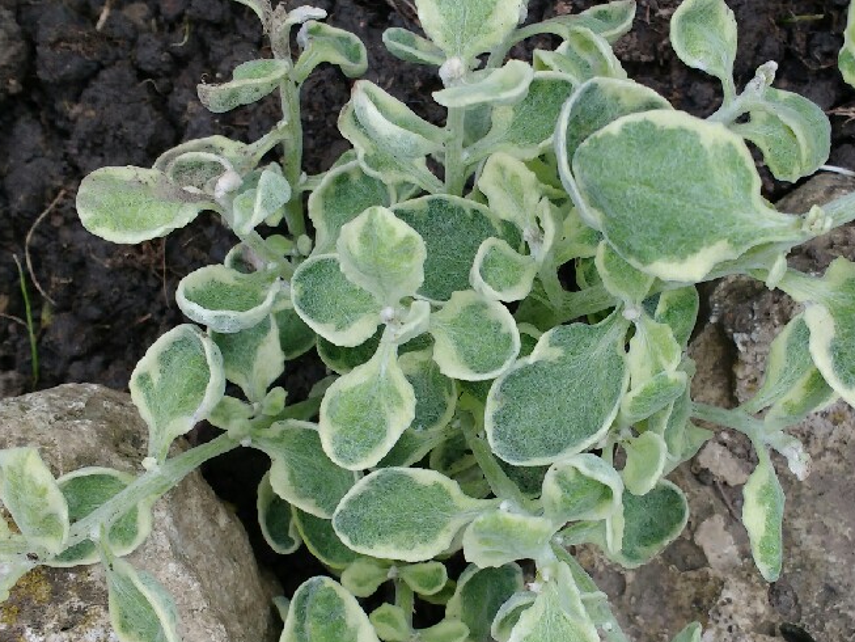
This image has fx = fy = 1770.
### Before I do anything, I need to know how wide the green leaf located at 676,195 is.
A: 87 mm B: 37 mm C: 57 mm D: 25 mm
D

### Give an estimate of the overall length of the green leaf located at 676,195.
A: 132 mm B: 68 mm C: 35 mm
C

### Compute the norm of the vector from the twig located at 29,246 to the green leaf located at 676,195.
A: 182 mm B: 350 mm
A

